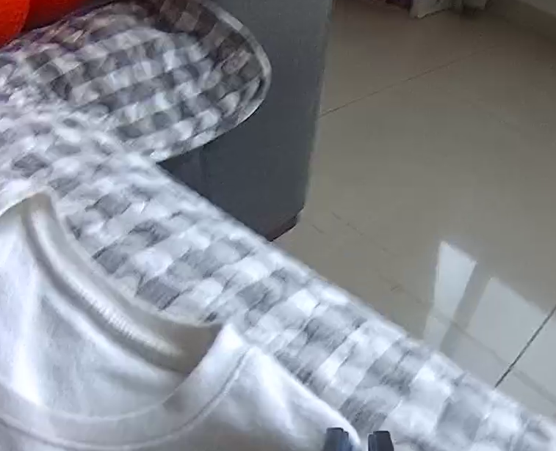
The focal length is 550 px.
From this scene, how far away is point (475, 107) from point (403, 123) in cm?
22.7

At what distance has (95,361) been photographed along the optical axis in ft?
0.659

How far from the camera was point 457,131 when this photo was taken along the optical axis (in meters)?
1.147

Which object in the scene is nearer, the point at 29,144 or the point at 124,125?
the point at 29,144

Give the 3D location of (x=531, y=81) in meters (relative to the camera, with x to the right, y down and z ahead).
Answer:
(0.692, -0.431, 1.385)

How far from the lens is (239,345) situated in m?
0.185

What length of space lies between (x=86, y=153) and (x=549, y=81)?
1.441 metres

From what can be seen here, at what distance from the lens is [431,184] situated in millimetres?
1000

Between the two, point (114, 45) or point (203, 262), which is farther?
point (114, 45)

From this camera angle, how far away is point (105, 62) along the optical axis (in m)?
0.450

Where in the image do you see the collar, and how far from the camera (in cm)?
[77,337], 21.0 cm

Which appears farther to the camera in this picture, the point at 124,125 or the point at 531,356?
the point at 531,356

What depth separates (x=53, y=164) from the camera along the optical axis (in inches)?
12.21

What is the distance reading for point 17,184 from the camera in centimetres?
26.4

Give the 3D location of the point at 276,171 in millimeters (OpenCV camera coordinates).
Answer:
(-3, -73, 733)

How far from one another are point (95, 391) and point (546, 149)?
117.5 centimetres

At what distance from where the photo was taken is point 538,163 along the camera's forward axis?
108.0cm

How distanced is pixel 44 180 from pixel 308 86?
1.438 ft
